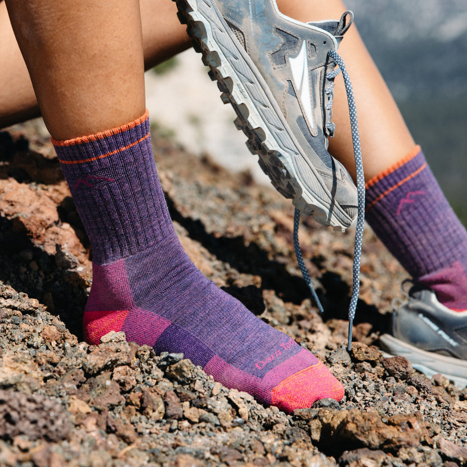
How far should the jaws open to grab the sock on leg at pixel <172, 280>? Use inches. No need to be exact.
Just about 4 in.
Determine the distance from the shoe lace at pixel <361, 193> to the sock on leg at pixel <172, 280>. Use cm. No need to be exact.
Around 19 cm.
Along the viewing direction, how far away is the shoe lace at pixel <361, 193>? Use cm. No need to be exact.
About 66 cm.
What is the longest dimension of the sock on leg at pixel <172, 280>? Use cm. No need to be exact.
I'd guess 29 cm.
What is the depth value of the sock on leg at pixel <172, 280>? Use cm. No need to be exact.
It's roughly 61 cm from the lens.
